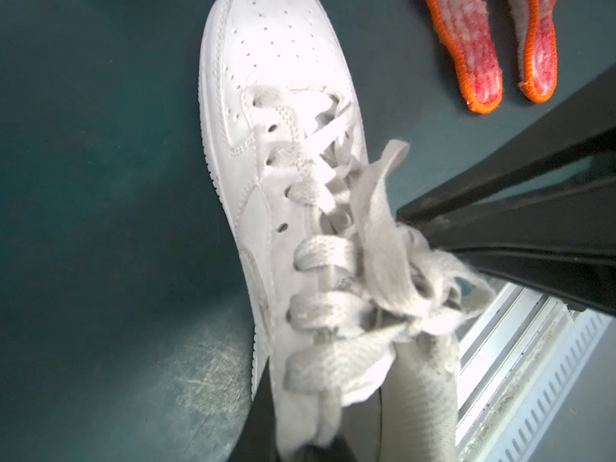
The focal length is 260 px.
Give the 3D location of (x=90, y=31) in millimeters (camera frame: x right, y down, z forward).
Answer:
(-118, -102, 131)

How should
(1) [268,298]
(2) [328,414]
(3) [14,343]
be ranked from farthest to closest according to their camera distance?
1. (3) [14,343]
2. (1) [268,298]
3. (2) [328,414]

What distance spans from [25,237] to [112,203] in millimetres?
41

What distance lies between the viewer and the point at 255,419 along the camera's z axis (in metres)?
0.066

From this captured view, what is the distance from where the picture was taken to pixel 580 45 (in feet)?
1.019

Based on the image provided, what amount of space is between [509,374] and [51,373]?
0.335 meters

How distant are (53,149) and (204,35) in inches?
3.97

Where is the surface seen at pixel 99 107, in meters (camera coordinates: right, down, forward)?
(-0.114, -0.063, 0.133)

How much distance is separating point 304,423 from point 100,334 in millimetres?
130

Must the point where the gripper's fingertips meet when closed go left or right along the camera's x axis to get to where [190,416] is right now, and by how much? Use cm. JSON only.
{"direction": "left", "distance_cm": 6.3}

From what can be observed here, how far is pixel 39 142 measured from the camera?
4.83 inches

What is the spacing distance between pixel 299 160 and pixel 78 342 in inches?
5.67

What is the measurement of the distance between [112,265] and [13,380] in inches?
2.57

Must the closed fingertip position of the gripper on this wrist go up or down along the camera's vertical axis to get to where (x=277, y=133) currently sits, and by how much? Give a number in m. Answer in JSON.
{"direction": "up", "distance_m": 0.091}

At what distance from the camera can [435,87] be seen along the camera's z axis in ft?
0.739

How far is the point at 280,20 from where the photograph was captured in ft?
0.458

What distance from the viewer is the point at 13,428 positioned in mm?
118

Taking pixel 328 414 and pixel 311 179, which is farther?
pixel 311 179

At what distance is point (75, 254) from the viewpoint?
0.421 ft

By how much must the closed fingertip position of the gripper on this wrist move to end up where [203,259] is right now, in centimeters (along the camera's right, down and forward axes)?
(-5.8, -3.3, 5.7)

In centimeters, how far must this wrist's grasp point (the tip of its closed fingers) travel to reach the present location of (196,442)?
10.6

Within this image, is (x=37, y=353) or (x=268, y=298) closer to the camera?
(x=268, y=298)

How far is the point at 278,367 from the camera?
0.078 meters

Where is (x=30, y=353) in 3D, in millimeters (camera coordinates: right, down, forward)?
(-138, 57, 121)

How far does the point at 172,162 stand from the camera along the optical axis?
0.146 m

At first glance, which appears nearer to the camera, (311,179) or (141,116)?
(311,179)

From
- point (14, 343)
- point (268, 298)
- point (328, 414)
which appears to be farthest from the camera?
point (14, 343)
